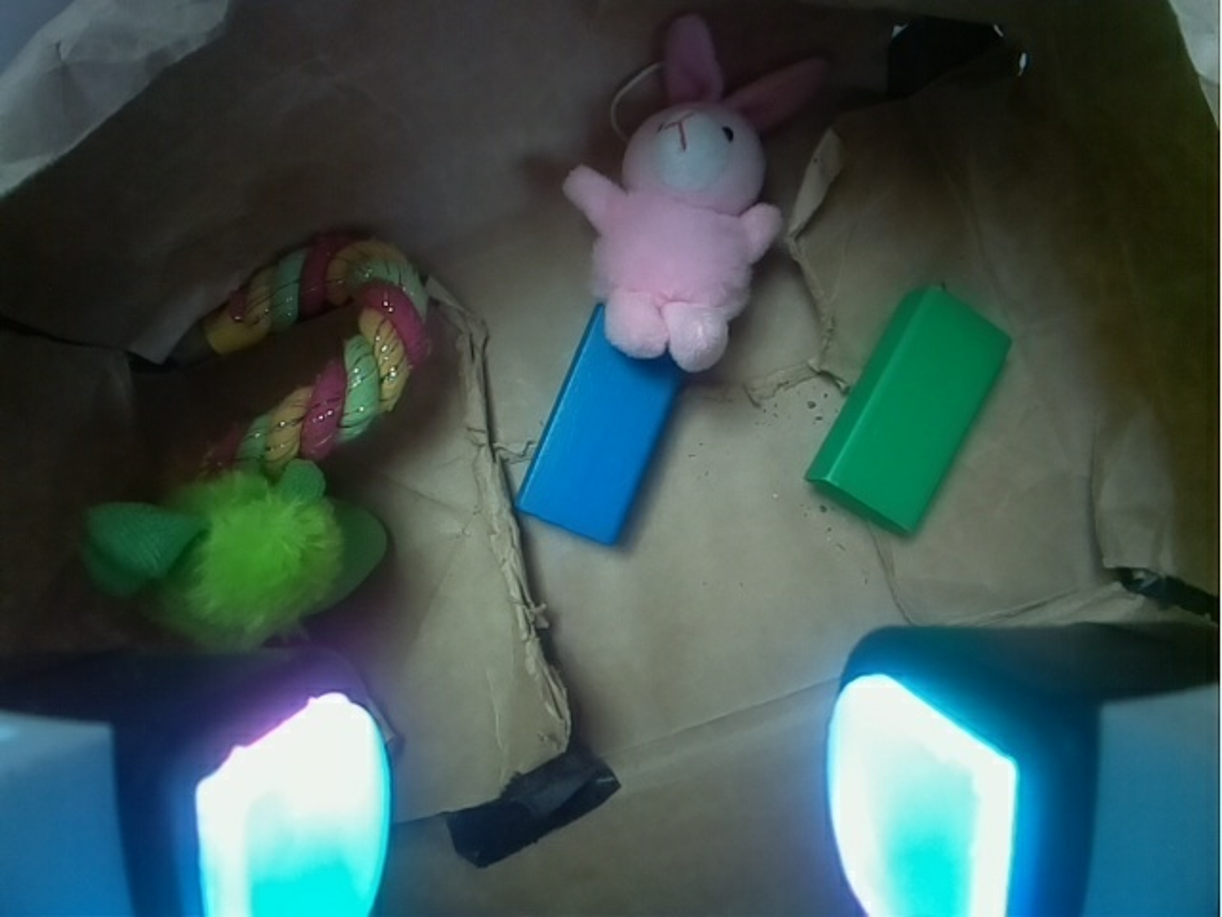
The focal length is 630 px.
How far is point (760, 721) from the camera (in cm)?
17.9
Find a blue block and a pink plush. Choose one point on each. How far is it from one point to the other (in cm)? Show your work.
Blue block: at (604, 428), depth ≈ 17.2 cm
Pink plush: at (684, 230), depth ≈ 15.8 cm
Gap in the image plane ≈ 5.3 cm
Depth gap = 17.2 − 15.8 = 1.4 cm
Distance = √(gap in the image plane² + depth gap²) = √(5.3² + 1.4²) = 5.5 cm
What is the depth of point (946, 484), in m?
0.18
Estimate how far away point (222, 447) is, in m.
0.17
